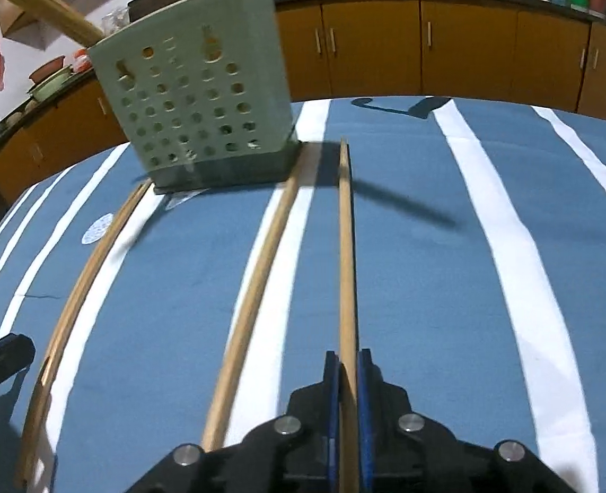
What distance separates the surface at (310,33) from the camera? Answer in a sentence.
Measured from the camera, the surface at (310,33) is 1109 millimeters away.
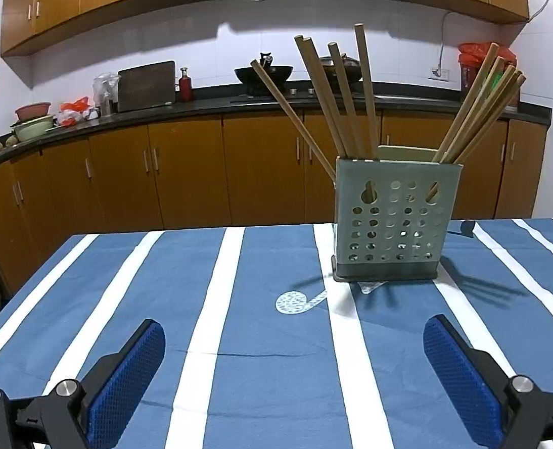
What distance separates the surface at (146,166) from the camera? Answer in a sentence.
Measured from the camera, the surface at (146,166) is 1477 millimeters away.
